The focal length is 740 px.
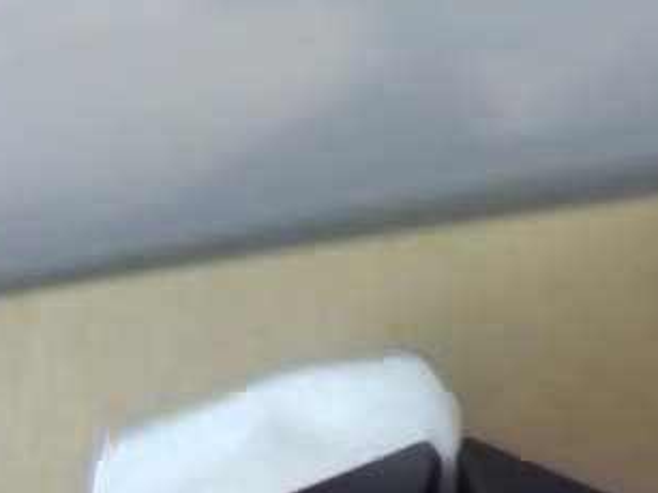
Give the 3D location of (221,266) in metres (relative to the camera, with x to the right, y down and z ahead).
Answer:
(-0.043, 0.008, 0.291)

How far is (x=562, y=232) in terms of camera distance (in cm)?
25.1

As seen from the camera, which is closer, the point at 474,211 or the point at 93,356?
the point at 93,356

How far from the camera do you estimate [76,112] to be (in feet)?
0.953

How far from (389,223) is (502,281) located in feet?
0.396

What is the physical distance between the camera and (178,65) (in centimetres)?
27.1

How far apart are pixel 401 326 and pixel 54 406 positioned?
151 millimetres

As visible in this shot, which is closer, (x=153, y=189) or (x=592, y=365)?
(x=592, y=365)

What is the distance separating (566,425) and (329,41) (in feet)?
0.521

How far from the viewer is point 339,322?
0.263 m

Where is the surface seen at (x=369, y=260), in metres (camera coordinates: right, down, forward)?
(0.015, 0.005, 0.271)

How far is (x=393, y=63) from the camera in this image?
10.77 inches

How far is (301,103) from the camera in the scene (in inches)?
11.50

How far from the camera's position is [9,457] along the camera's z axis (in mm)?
287

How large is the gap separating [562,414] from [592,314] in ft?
0.119

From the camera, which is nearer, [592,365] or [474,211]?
[592,365]

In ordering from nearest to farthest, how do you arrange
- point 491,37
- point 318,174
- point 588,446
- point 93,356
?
1. point 588,446
2. point 491,37
3. point 93,356
4. point 318,174

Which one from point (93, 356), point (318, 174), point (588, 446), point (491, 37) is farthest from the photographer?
point (318, 174)

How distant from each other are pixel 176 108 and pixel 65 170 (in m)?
0.070

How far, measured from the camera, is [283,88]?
28.5 cm

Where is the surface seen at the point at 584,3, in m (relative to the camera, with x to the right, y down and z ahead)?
(0.090, -0.089, 0.245)

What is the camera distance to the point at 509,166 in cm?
32.5

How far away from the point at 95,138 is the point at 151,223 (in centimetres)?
6.7
